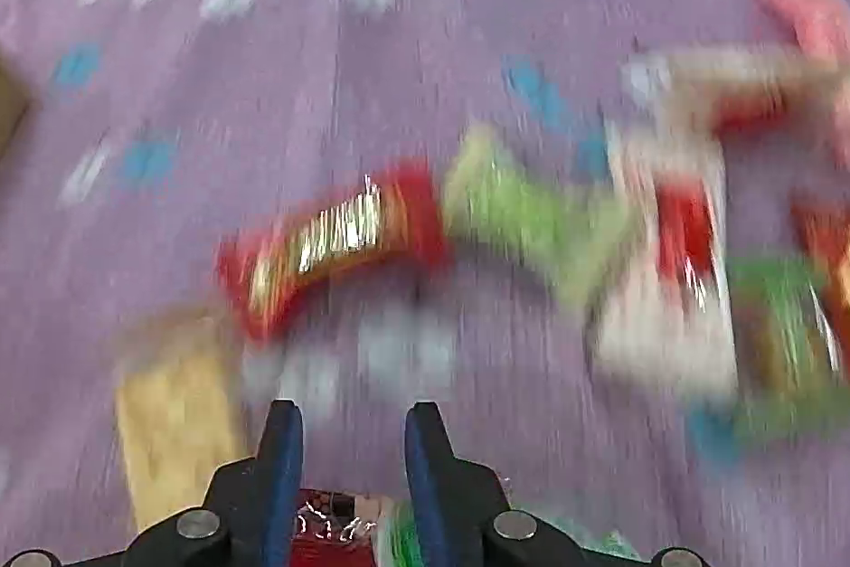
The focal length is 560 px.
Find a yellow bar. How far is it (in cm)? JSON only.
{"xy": [175, 417], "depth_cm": 14.3}
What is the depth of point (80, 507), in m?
0.146
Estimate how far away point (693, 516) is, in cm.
10.8
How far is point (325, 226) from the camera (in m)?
0.150
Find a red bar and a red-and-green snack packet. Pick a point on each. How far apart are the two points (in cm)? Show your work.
Red bar: pixel (334, 246), depth ≈ 14.7 cm
Red-and-green snack packet: pixel (353, 539), depth ≈ 11.8 cm
Difference in the image plane ≈ 6.9 cm
Depth difference = 14.7 - 11.8 = 2.9 cm
Straight-line distance = √(difference in the image plane² + depth difference²) = √(6.9² + 2.9²) = 7.5 cm
